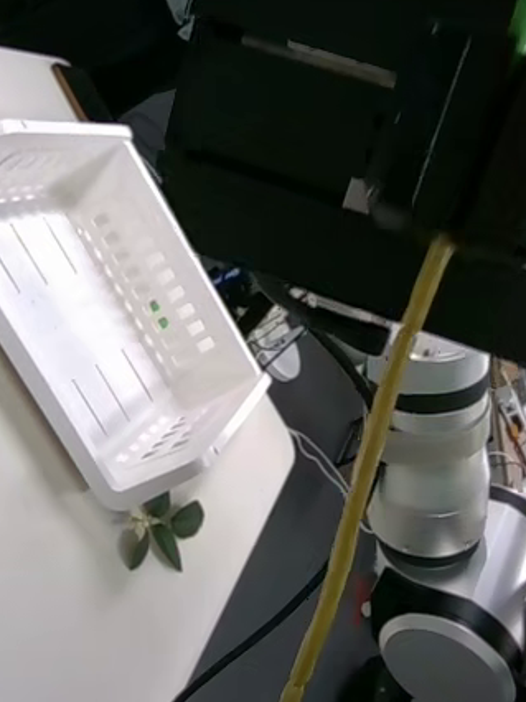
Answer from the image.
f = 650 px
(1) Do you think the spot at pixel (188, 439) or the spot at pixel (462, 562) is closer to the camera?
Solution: The spot at pixel (462, 562).
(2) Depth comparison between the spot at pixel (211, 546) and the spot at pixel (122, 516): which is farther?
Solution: The spot at pixel (211, 546).
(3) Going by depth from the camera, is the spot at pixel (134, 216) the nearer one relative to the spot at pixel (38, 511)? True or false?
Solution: False.
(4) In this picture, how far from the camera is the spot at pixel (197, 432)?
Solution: 71 centimeters.
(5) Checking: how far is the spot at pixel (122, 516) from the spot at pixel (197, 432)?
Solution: 12 centimeters.
